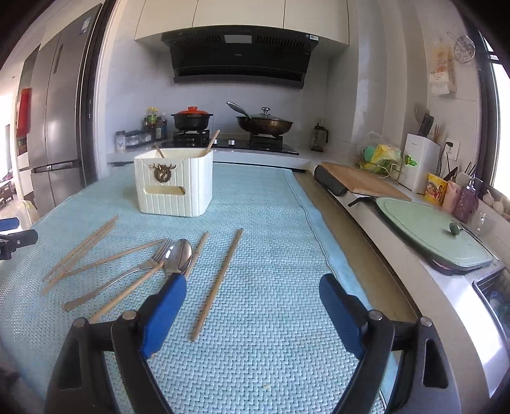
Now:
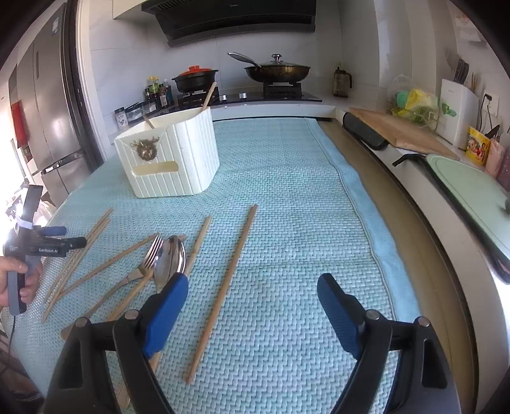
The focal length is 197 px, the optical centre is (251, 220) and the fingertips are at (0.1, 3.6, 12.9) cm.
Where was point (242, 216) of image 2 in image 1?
[231, 235]
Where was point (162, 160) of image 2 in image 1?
[173, 184]
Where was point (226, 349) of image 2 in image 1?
[223, 315]
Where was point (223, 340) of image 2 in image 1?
[221, 310]
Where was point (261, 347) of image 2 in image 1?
[249, 314]
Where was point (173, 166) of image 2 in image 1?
[181, 191]
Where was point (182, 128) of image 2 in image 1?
[195, 162]
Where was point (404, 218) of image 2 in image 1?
[356, 244]
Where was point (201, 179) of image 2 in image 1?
[200, 205]
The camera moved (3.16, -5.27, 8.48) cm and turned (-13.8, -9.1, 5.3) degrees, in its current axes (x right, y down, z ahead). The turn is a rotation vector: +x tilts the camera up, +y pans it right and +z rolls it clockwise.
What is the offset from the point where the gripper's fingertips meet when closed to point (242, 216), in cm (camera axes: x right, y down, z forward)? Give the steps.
In image 1: (231, 235)
Lens distortion: small
Corrected for the turn = (231, 235) rotated by (13.8, 9.1, -5.3) degrees = (262, 188)
Parallax in y = 188 - 216 = -28 px
Pixels from centre = 188 - 220 = -32 px
Depth = (focal length * move down - pixels from centre * move ahead) / parallax = (197 * (-5.27) - (-32) * 8.48) / (-28) = (-1038.19 - (-271.36)) / (-28) = -766.83 / (-28) = 27.4 cm
Right of the camera: about -1.4 cm
Down from the camera: about -0.5 cm
From the fingertips = (right, down, depth) - fingertips = (-1.4, -0.5, 27.4) - (0.1, 3.6, 12.9) = (-1.5, -4.1, 14.5) cm
Would the fingertips close on that exact spot? no
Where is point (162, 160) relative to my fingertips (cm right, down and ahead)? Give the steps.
In image 1: (173, 184)
Lens distortion: too large to triangulate
Estimated depth: about 27.1 cm
Right of the camera: about -13.8 cm
Down from the camera: about -9.2 cm
From the fingertips = (right, down, depth) - fingertips = (-13.8, -9.2, 27.1) - (0.1, 3.6, 12.9) = (-13.9, -12.8, 14.2) cm
Would the fingertips close on that exact spot? no
